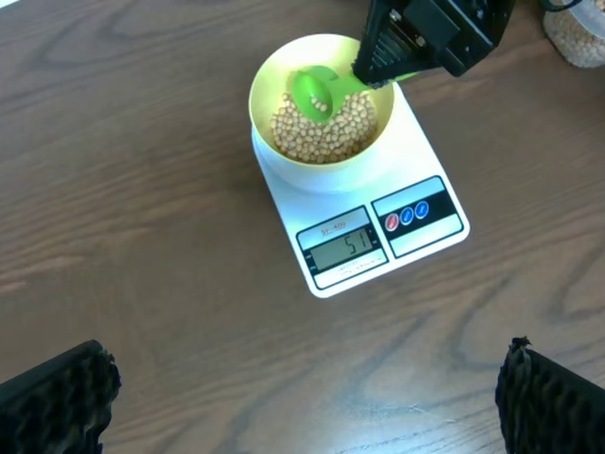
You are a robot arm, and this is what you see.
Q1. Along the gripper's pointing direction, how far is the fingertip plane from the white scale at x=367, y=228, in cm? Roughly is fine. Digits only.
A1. 25

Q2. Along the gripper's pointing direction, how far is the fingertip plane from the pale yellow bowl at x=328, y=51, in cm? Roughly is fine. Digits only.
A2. 31

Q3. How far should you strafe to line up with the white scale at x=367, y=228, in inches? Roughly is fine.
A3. 2 to the right

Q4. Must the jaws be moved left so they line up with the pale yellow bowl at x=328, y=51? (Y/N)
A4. N

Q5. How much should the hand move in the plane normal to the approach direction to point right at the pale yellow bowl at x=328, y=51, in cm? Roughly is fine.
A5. 2 to the right, 5 up

